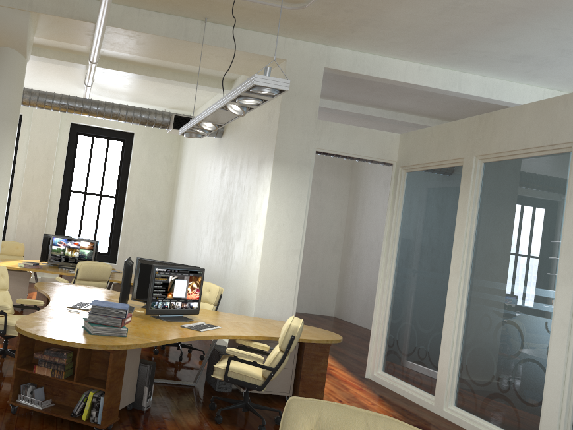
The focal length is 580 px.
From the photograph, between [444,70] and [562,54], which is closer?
[562,54]

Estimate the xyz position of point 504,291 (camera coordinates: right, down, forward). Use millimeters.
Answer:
(2164, 786, 6619)

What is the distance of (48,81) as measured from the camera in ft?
38.0

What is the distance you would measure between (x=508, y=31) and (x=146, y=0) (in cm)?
424

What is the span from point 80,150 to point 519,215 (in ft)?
57.0

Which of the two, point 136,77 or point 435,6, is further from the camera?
point 136,77

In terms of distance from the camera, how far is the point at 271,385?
20.8ft

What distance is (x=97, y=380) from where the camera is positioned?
4480 millimetres

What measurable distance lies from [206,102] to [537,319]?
7.99 metres

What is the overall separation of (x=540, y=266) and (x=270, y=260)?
310 centimetres

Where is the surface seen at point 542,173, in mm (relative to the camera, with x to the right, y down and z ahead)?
(2433, -402, 6389)

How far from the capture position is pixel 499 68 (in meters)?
8.77

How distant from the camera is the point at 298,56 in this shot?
811cm

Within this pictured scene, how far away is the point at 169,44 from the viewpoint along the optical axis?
7.74 m

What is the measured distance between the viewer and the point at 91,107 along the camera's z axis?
9.72m

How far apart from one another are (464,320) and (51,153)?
389 inches

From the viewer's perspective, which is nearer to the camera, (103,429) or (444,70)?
(103,429)

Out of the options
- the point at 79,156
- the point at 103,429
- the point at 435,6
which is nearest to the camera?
the point at 103,429

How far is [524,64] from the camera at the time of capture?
28.0 ft

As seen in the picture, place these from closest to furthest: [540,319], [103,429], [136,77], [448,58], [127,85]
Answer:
1. [103,429]
2. [540,319]
3. [448,58]
4. [136,77]
5. [127,85]

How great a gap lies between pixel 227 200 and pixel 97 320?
536 cm

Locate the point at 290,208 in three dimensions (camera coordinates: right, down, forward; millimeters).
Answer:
(39, -93, 8069)

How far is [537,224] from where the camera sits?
6.36 metres
